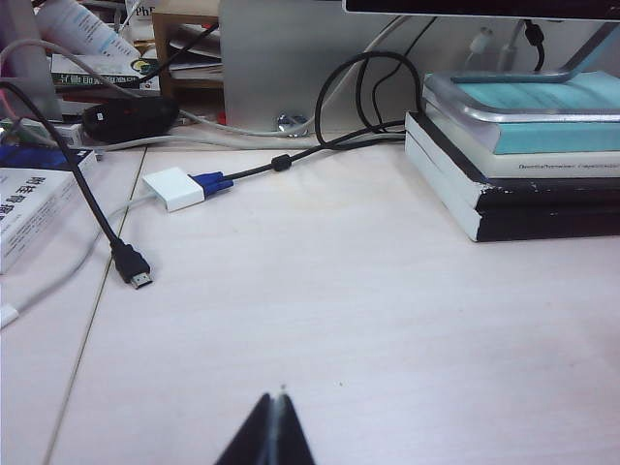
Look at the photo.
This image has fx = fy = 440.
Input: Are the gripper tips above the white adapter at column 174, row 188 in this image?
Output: No.
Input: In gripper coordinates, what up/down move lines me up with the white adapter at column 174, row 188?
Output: 86 millimetres down.
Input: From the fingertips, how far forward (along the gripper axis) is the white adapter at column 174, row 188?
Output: 322 millimetres.
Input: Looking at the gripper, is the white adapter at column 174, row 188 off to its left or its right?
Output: Left.
